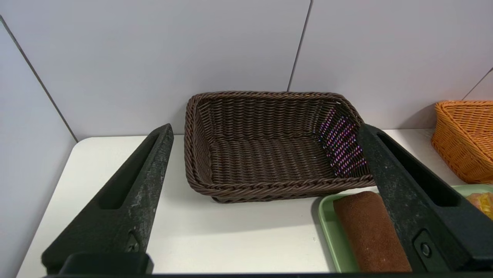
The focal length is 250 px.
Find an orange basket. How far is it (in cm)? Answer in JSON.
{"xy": [463, 136], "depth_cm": 47.2}
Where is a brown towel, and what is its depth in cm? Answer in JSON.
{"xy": [360, 209], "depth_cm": 36.7}
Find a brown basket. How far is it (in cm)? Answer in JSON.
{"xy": [272, 150], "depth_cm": 49.2}
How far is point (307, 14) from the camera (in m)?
0.36
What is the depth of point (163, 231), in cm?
37.6
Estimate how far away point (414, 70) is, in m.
0.47
